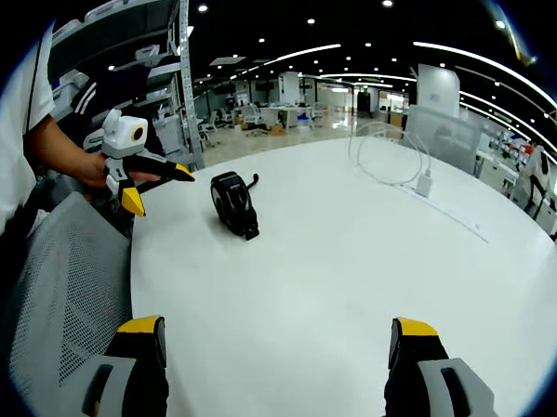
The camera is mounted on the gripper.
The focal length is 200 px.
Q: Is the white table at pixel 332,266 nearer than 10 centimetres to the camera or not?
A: no
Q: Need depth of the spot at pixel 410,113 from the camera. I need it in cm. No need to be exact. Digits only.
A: 88
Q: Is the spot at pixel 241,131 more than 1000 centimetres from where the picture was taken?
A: no
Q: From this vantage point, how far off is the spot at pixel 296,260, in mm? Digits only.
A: 250
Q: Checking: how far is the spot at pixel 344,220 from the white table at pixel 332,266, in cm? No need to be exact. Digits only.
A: 10
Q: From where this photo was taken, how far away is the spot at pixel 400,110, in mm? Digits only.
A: 4415
